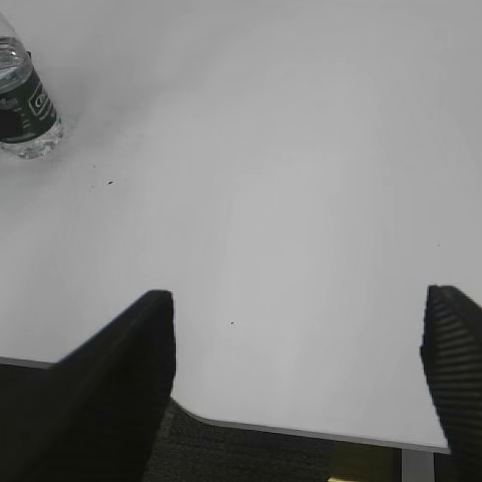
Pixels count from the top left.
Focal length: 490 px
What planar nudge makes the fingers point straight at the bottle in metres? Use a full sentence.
Before approaching the bottle, the arm must first move 0.221 m to the left and 0.008 m up.
